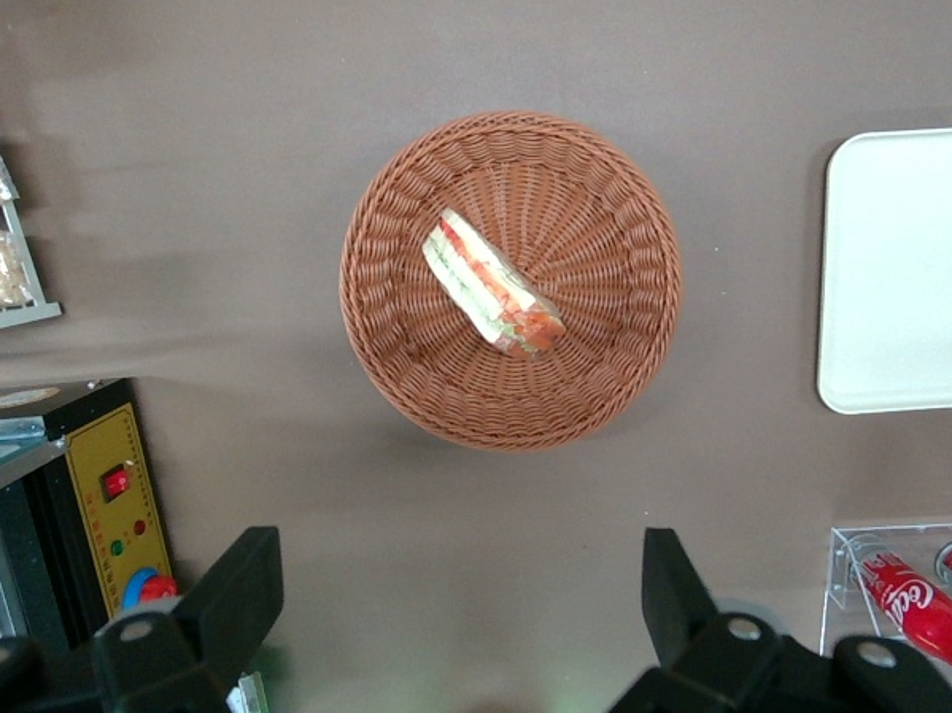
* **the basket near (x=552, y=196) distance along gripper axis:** 414 millimetres
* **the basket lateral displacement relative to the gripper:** 50 millimetres right
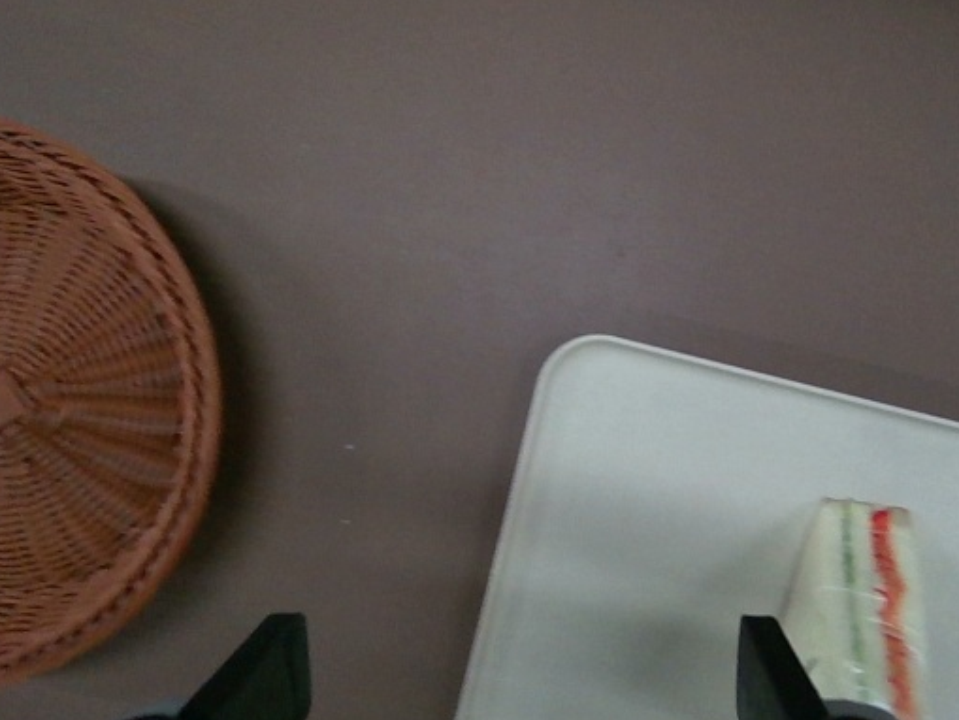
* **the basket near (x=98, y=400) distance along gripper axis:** 246 millimetres
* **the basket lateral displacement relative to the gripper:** 256 millimetres left
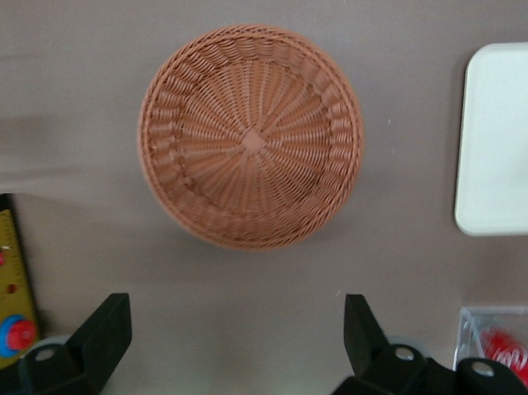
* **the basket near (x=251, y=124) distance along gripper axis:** 361 millimetres
